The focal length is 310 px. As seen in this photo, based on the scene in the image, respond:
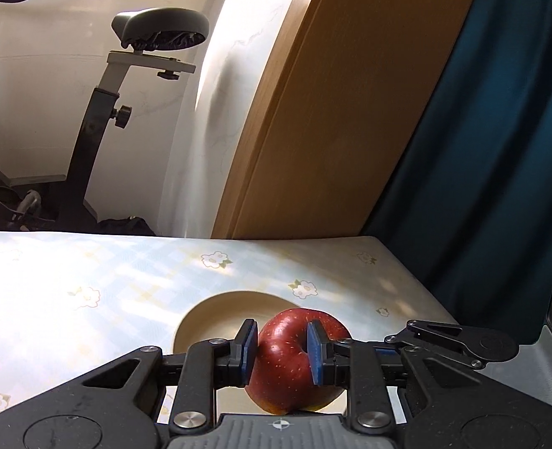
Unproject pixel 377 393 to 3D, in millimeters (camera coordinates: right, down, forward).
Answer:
(25, 41, 67)

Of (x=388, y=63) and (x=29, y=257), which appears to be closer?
(x=29, y=257)

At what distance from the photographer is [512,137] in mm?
476

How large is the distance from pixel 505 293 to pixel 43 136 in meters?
1.282

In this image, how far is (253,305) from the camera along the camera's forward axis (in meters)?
0.352

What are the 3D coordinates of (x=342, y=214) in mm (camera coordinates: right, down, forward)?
(140, -23, 662)

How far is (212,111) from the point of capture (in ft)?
2.254

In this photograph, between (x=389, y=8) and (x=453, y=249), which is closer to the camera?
(x=389, y=8)

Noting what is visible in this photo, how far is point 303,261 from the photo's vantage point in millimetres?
520

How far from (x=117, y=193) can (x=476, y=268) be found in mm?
1069

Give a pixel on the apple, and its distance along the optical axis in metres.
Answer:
(283, 372), 0.136 metres

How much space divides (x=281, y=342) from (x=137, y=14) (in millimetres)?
608

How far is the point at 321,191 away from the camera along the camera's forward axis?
1.957 ft

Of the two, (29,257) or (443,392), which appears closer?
(443,392)

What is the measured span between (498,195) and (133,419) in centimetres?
66.6

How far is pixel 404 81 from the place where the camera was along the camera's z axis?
53.2 cm

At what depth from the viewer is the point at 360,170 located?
0.613m

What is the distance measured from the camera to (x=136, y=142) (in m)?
0.940
